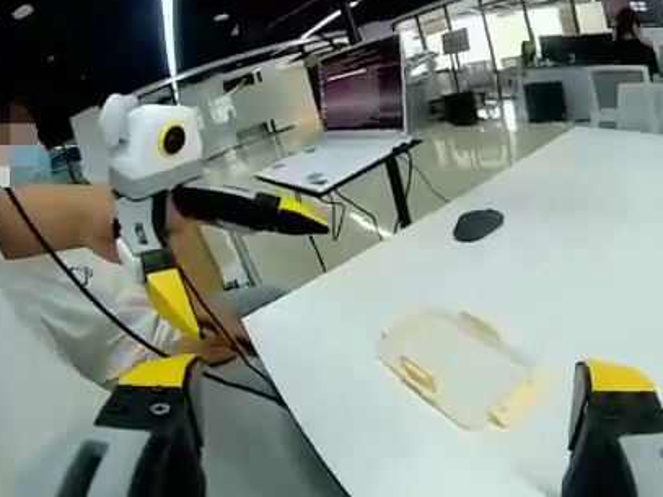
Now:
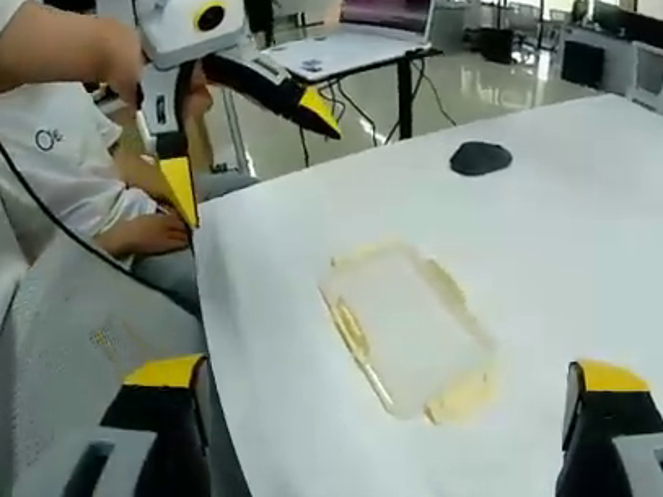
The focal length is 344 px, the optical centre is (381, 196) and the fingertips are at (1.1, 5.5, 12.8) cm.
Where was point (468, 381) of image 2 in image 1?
[517, 390]
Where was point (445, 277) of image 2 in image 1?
[478, 322]
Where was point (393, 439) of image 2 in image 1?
[469, 445]
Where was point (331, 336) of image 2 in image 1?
[400, 388]
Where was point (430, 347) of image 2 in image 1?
[481, 374]
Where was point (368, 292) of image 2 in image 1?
[422, 347]
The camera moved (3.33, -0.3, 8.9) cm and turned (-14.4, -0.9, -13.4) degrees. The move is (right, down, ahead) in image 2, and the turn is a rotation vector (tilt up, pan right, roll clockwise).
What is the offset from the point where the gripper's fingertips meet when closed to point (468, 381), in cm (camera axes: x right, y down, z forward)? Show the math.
Same point in image 1: (517, 390)
Lens distortion: too large to triangulate
Estimated depth ≈ 24.2 cm
Right of the camera ≈ 7.0 cm
Down from the camera ≈ 15.0 cm
From the fingertips = (right, down, depth) - fingertips = (7.0, 15.0, 24.2) - (1.1, 5.5, 12.8) = (5.9, 9.5, 11.4) cm
If I closed now, would that point be between the fingertips? no
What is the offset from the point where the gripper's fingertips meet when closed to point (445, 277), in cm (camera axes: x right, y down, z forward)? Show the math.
Same point in image 1: (478, 322)
Lens distortion: too large to triangulate
Estimated depth ≈ 32.6 cm
Right of the camera ≈ 6.3 cm
Down from the camera ≈ 8.0 cm
From the fingertips = (right, down, depth) - fingertips = (6.3, 8.0, 32.6) - (1.1, 5.5, 12.8) = (5.2, 2.5, 19.8) cm
If I closed now, would that point be between the fingertips? no
